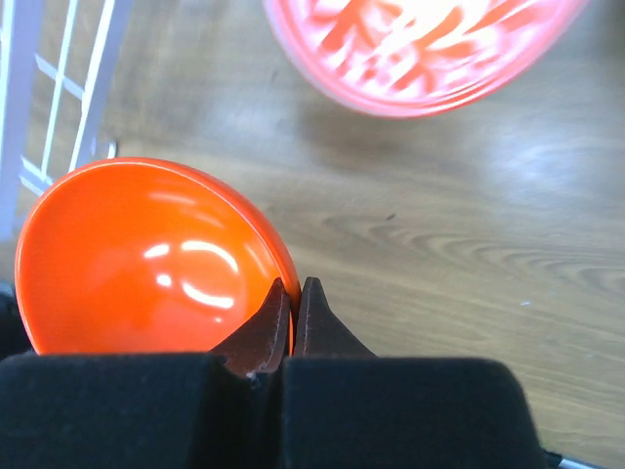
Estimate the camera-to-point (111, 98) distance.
280 millimeters.
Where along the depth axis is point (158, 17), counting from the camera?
239 millimeters.
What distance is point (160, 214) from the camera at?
158 millimeters.
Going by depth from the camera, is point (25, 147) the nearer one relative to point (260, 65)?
No.
